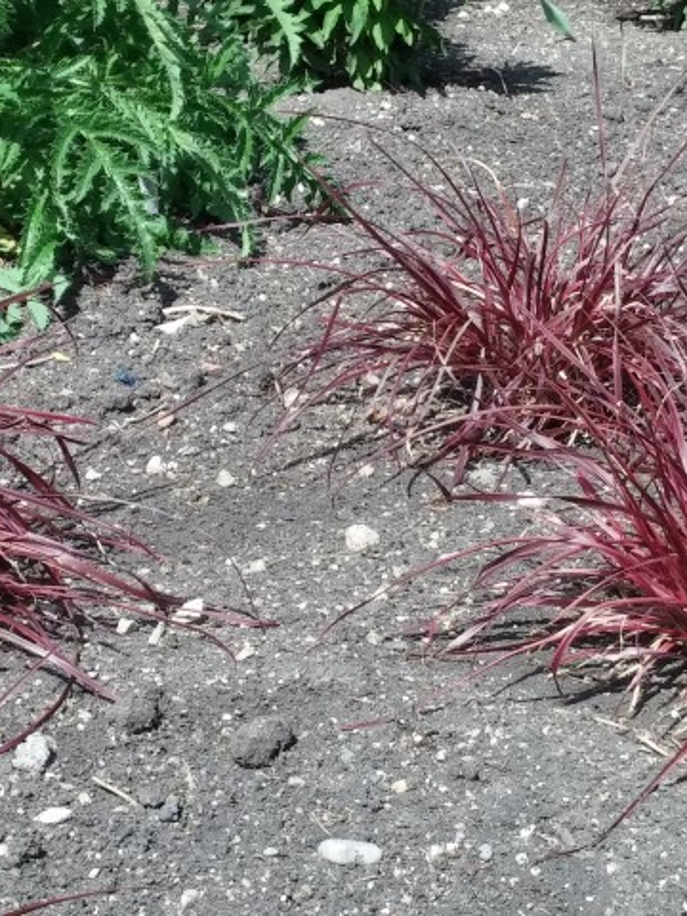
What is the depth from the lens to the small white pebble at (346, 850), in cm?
260.2
